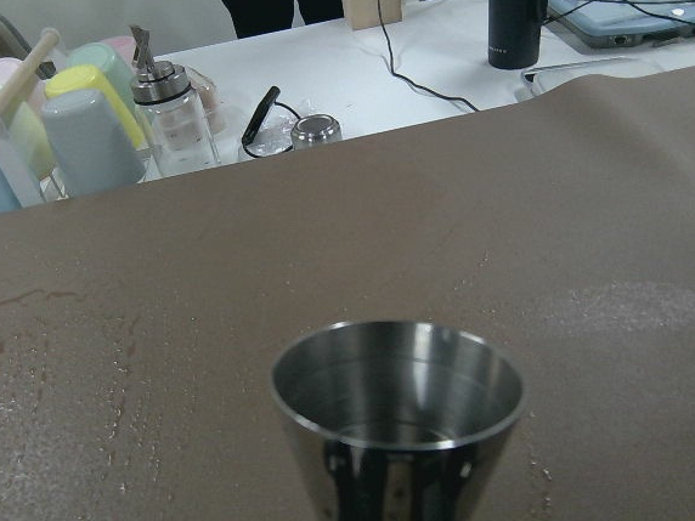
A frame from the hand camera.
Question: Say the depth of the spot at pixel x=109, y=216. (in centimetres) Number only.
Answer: 43.8

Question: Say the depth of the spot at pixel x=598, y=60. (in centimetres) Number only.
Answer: 77.5

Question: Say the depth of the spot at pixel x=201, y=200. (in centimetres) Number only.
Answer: 43.8

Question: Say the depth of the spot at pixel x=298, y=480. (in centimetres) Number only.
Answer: 24.9

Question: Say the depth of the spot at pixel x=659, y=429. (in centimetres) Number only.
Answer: 24.5

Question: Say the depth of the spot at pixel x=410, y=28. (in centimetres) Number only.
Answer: 98.0

